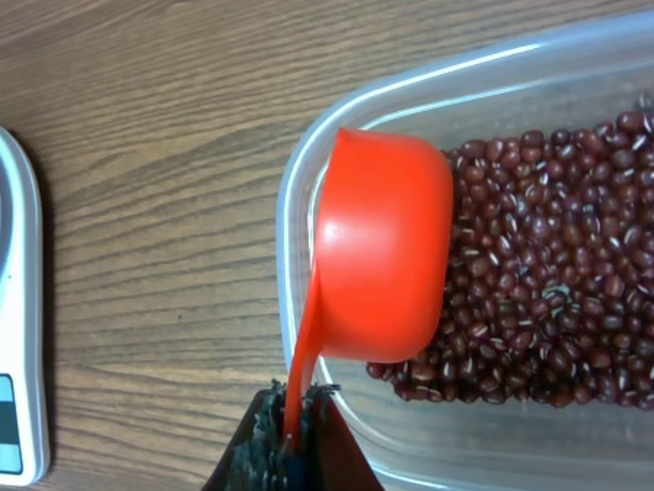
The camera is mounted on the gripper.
[INFO] the spot at (x=599, y=130) z distance from camera: 155 mm
[INFO] range delta the spot at (x=214, y=146) minus the spot at (x=399, y=86): 110 mm
[INFO] lens-to-spot at (x=529, y=343) distance: 167 mm
[INFO] depth of the spot at (x=222, y=315): 232 mm
[INFO] camera-to-spot at (x=427, y=107) distance: 140 mm
